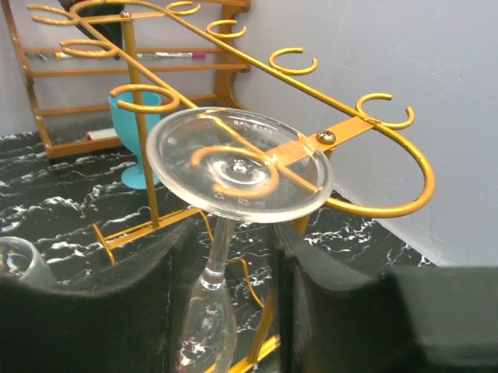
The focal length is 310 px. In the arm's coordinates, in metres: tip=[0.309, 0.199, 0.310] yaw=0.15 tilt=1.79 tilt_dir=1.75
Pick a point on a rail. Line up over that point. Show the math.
Rail: at (350, 128)
Spot straight below the gripper: (232, 223)
Offset right in the image ≈ 0.058 m
Offset up in the image ≈ 0.040 m
Image right, in the arm's axes = (cos(yaw), sin(yaw)) = (cos(0.15), sin(0.15)) = (0.989, 0.149)
Image up, in the arm's axes = (-sin(yaw), cos(yaw)) = (-0.149, 0.989)
Move = offset right × image right + offset up × image up = 0.058 × (0.989, 0.149) + 0.040 × (-0.149, 0.989) = (0.051, 0.048) m
New position = tip + move = (0.309, 0.199) + (0.051, 0.048) = (0.360, 0.247) m
Distance to move = √(0.051² + 0.048²) = 0.070 m
Lined up before the move (within 0.02 m)? 0.070 ≥ 0.02, so no
